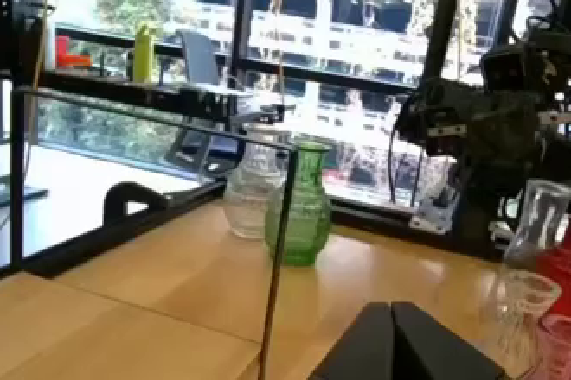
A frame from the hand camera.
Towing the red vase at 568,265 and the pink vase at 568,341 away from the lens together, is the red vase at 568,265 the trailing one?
no
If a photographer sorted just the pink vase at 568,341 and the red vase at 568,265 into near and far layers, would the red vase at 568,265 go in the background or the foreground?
the background
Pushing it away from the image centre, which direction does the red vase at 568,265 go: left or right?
right
